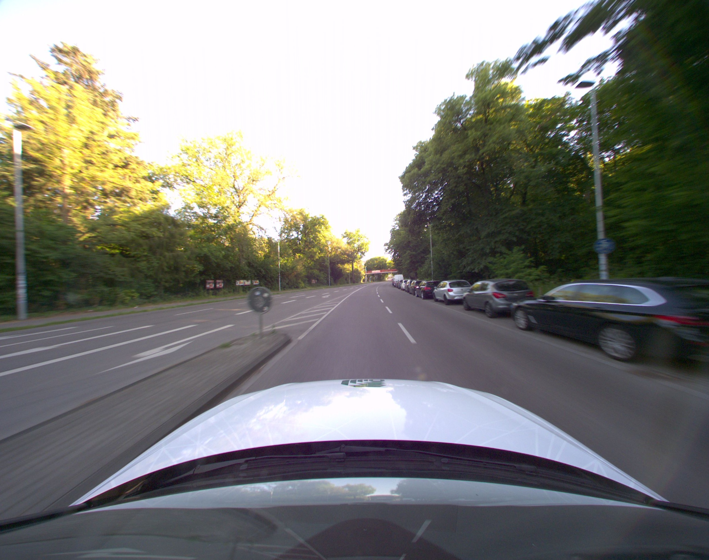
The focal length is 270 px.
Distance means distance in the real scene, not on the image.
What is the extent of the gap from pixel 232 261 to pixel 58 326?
58.7ft

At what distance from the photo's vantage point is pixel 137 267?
1937cm

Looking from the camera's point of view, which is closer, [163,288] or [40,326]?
[40,326]

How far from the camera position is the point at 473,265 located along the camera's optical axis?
21.7 m

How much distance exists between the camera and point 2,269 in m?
12.0

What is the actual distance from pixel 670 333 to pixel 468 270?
20.9m

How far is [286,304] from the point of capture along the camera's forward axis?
60.0 ft

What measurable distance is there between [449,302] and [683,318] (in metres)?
11.5

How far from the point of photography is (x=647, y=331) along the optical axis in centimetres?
440

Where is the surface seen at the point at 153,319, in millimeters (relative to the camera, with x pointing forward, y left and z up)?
(12190, 9447, -1859)

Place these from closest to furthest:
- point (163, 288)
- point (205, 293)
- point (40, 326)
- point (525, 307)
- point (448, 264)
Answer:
point (525, 307) < point (40, 326) < point (163, 288) < point (205, 293) < point (448, 264)

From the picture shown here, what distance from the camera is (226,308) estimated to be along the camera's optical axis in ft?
55.2

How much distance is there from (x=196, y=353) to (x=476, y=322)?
8.53 metres

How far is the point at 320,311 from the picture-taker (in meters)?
14.0

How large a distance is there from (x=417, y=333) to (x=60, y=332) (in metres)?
12.1

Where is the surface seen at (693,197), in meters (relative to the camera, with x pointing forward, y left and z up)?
(6.44, -8.11, 1.94)

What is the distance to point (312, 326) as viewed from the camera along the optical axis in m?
9.15

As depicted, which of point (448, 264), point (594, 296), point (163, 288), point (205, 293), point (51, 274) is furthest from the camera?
point (448, 264)

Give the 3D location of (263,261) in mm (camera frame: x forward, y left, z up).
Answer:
(34796, 12580, 2162)

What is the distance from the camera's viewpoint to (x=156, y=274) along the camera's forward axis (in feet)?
64.8

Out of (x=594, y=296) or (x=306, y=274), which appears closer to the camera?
(x=594, y=296)

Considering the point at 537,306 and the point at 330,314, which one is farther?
the point at 330,314

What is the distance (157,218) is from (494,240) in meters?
23.2
